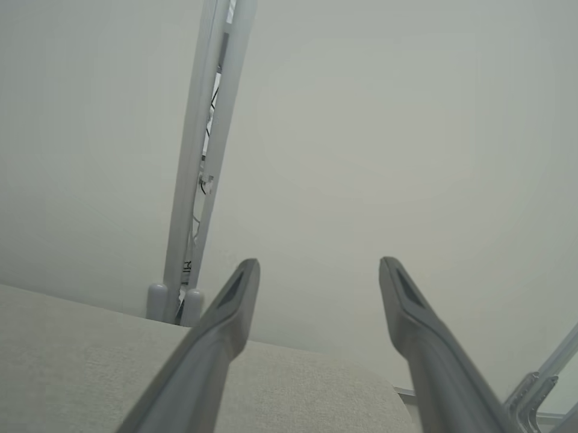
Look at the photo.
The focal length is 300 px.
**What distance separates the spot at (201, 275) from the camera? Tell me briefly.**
About 65.2 cm.

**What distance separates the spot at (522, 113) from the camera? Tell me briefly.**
About 50.9 cm.

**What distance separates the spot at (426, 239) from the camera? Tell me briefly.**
About 58.6 cm.

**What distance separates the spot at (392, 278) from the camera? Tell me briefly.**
About 8.9 cm.

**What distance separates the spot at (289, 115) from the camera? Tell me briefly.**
About 54.6 cm.

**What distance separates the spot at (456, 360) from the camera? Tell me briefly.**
About 6.2 cm.

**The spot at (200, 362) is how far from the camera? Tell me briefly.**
6.5 cm or so.

